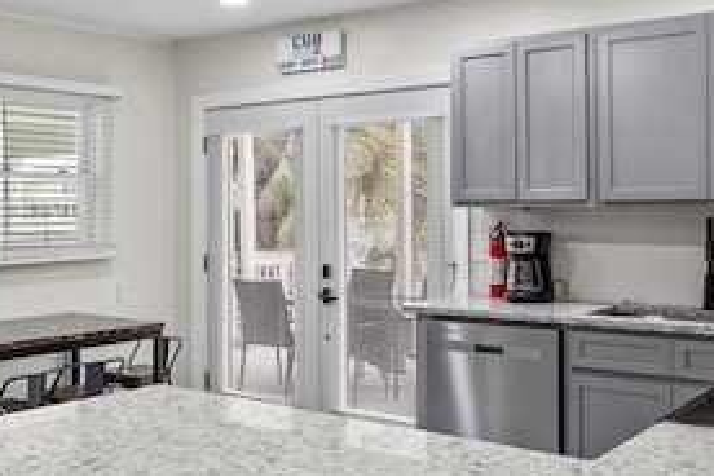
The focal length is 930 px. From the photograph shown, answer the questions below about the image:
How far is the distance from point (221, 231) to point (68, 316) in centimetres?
120

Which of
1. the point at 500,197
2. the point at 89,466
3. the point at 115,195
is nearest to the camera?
the point at 89,466

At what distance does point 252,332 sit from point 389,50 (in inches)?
77.4

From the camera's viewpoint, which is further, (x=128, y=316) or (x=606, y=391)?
(x=128, y=316)

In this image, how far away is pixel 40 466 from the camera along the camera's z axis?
5.04ft

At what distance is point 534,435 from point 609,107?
1.50 metres

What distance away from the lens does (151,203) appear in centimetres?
599

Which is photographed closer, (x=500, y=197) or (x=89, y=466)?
(x=89, y=466)

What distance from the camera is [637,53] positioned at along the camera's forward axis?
4.15m

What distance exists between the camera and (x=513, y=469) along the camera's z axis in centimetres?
154

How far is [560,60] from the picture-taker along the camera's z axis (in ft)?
14.3

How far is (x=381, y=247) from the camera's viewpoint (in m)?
5.33

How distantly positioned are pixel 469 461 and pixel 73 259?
4.34 meters

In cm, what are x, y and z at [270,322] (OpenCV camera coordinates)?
(-55, 52, 580)

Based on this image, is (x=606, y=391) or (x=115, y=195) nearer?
(x=606, y=391)

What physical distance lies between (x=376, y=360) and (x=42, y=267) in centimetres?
201

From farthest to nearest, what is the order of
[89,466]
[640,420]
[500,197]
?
[500,197] → [640,420] → [89,466]

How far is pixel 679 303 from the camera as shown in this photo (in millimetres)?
4454

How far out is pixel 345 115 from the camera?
5.43m

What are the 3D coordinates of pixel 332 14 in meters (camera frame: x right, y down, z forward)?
(-0.15, -1.31, 5.41)

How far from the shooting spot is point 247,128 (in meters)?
5.86

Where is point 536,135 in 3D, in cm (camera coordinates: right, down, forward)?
(84, -48, 444)

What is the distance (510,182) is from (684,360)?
3.92ft
